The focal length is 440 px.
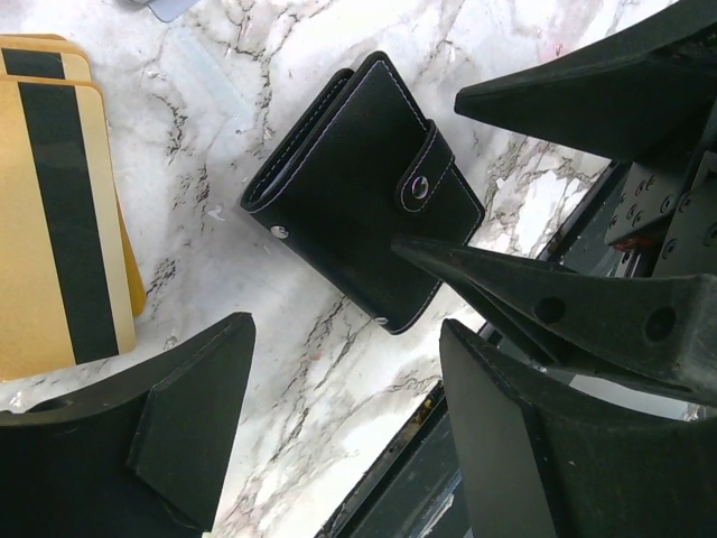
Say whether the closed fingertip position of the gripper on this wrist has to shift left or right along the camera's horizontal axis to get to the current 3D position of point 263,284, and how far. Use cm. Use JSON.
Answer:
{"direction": "left", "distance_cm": 3.4}

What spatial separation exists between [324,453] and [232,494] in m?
0.050

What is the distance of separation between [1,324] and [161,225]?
5.4 centimetres

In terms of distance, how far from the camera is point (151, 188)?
14.6cm

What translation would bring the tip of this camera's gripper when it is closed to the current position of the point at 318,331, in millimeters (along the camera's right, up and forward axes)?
(-14, -8, 57)

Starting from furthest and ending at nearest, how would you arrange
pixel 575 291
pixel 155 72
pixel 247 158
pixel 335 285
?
pixel 335 285
pixel 247 158
pixel 155 72
pixel 575 291

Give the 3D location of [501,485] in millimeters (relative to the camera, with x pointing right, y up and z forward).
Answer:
(27, -41, 84)

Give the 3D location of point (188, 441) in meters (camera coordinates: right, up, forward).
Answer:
(-0.038, -0.037, 0.096)

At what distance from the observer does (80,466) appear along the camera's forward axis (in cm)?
5.9

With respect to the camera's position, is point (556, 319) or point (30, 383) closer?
point (556, 319)

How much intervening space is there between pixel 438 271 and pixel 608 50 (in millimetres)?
93

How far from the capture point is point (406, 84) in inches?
7.66

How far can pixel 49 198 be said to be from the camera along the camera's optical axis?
0.126 meters

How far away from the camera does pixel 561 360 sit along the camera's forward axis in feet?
0.500

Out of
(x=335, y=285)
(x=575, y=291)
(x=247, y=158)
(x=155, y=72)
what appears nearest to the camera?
(x=575, y=291)

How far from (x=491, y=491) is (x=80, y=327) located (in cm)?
13.1

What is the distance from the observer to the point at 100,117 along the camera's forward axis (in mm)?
127

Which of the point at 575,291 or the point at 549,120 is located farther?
the point at 549,120

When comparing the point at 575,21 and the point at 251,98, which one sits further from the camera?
the point at 575,21

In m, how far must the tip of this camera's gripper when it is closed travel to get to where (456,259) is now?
0.046

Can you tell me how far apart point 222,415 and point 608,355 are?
0.098m

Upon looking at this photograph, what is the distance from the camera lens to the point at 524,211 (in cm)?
27.6

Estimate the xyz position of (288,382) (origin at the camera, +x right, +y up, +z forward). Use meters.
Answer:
(-0.034, -0.050, 0.204)

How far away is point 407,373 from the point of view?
0.832 feet

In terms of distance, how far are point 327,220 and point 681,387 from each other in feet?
0.399

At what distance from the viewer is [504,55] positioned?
8.87 inches

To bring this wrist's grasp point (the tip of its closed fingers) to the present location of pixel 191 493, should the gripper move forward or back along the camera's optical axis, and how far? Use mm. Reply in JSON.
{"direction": "back", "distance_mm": 51}
